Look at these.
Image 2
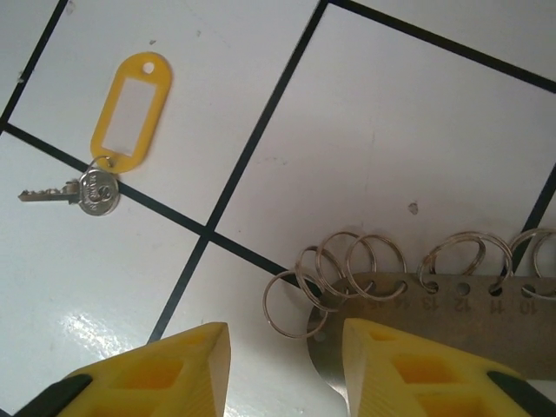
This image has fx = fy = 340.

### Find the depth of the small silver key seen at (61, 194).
13.6 centimeters

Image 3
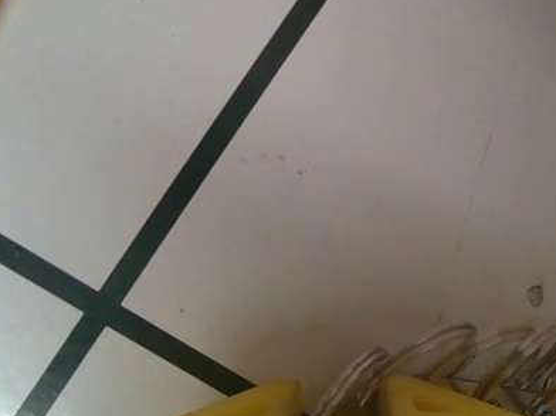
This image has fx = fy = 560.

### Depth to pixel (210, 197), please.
9.2 centimeters

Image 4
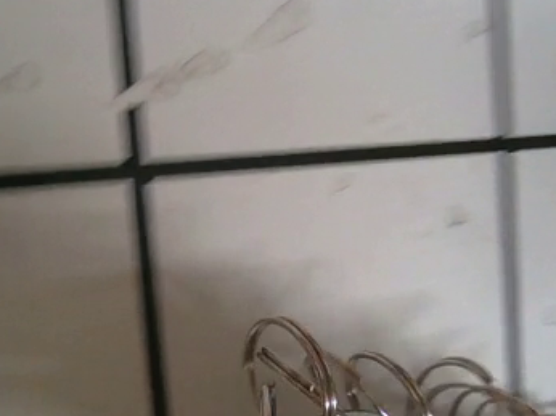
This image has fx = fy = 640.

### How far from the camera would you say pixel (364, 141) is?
15.1 centimeters

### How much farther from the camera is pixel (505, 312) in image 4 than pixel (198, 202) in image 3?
8.1 centimeters

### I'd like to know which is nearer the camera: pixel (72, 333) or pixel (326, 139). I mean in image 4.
pixel (72, 333)

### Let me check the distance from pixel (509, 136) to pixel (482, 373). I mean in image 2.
9.0 centimeters

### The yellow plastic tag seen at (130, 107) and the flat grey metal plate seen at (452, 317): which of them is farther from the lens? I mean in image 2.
the yellow plastic tag

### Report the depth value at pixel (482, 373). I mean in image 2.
6.2 centimeters

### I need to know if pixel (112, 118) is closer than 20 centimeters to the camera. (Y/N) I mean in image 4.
Y

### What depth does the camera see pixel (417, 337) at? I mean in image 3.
9.7 centimeters

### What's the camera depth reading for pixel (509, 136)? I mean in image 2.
11.8 centimeters

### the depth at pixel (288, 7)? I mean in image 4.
14.1 centimeters

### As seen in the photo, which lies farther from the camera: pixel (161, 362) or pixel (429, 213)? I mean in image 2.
pixel (429, 213)

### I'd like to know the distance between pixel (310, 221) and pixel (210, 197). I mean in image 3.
1.7 centimeters

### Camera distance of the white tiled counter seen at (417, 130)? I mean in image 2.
12.2 centimeters

